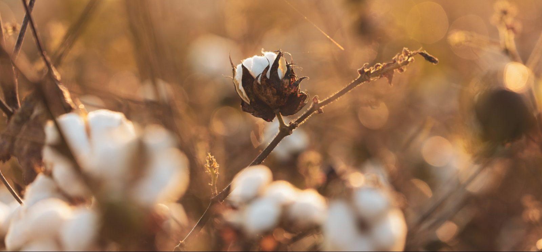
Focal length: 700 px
width across the seed pod (meters) ... 0.04
the blurred cotton boll at pixel [117, 157] tip-to-tip length (meters) ... 0.08
depth to the cotton boll at pixel [110, 147] (meters) ... 0.36
the blurred cotton boll at pixel [117, 157] z-depth (meters) ... 0.35
